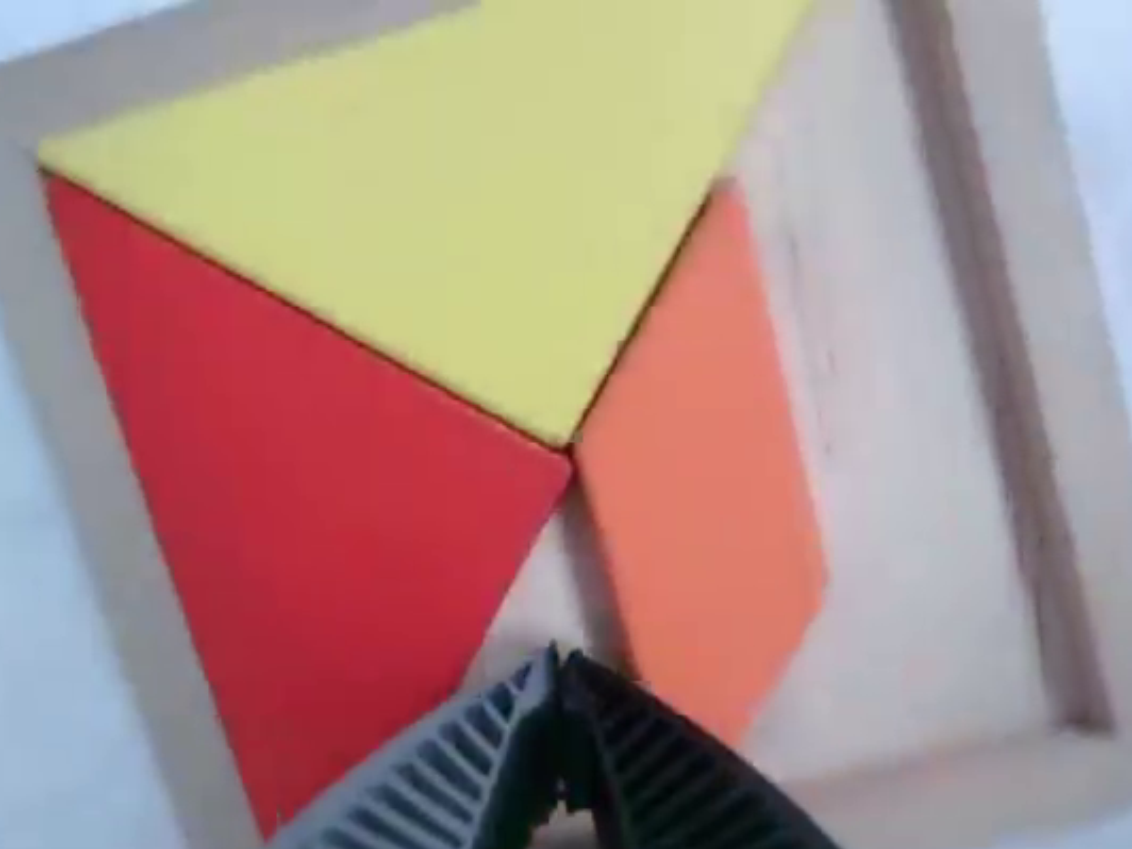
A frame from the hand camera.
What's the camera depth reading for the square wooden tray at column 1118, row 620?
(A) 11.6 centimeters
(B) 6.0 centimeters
(A) 11.6 centimeters
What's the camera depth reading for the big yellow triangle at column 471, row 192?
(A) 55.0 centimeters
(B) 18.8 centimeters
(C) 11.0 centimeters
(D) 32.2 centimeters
(C) 11.0 centimeters
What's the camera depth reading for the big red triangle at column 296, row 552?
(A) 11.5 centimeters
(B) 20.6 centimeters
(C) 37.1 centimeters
(A) 11.5 centimeters
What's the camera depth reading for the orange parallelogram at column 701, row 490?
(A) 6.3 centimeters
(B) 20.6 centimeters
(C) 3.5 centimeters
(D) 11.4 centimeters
(D) 11.4 centimeters
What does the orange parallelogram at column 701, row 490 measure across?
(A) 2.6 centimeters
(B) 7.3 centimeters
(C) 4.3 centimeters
(A) 2.6 centimeters
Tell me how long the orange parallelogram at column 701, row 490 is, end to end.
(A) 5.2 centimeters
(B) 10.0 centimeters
(A) 5.2 centimeters
